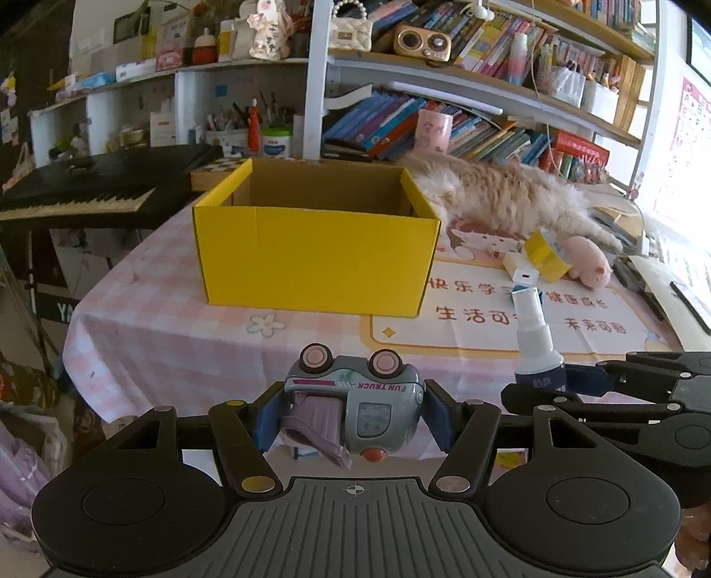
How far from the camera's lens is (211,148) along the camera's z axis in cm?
73.4

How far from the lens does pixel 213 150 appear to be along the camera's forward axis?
2.393ft

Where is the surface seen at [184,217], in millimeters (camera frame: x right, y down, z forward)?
(-309, -159, 520)

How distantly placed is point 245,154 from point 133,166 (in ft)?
1.038

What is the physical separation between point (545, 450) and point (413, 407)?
53mm

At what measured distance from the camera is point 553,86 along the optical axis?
0.571 meters

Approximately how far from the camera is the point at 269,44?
0.566 metres

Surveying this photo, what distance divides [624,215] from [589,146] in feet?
0.921

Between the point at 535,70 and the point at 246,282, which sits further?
the point at 535,70

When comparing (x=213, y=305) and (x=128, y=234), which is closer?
(x=213, y=305)

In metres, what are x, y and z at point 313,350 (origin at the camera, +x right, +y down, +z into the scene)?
(-0.017, 0.017, 0.128)

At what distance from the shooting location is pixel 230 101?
2.877 feet

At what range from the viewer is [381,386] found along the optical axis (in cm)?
11.4

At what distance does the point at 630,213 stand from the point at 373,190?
0.679 metres

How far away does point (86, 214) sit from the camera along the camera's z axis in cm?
52.0

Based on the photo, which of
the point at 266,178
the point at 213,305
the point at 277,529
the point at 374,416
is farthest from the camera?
the point at 266,178

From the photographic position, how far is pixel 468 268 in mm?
468

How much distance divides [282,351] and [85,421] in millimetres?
991

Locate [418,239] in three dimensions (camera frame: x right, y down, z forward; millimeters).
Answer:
(56, -62, 301)

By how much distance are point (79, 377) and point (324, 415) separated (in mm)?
452

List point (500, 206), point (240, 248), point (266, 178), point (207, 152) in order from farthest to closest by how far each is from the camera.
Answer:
point (207, 152) → point (500, 206) → point (266, 178) → point (240, 248)

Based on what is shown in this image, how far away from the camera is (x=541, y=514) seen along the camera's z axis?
0.150ft

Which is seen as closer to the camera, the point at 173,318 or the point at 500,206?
the point at 173,318
